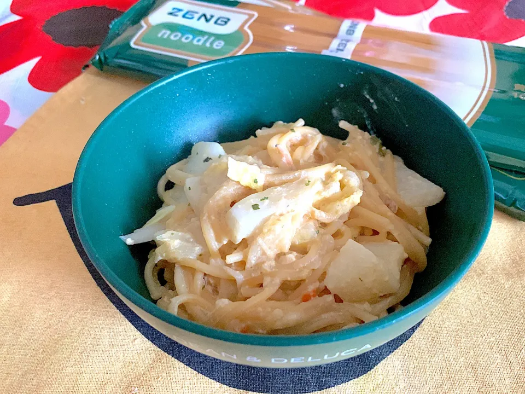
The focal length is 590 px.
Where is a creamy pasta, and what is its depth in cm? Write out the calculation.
Position in the image: (287, 231)
Edges: (125, 242), (442, 198)
Size in pixels = √((442 - 125)² + (242 - 198)²) = 320 px
Physical size ≈ 13.1 cm
Distance = focal length × physical size / size in pixels = 590 × 13.1 / 320 = 24.2 cm
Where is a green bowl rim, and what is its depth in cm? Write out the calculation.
Position in the image: (282, 338)
Edges: (75, 220), (489, 230)
Size in pixels = √((489 - 75)² + (230 - 220)²) = 414 px
Physical size ≈ 13.7 cm
Distance = focal length × physical size / size in pixels = 590 × 13.7 / 414 = 19.5 cm
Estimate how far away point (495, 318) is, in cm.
24.4
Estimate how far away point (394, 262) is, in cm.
22.9
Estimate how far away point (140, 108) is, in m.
0.27
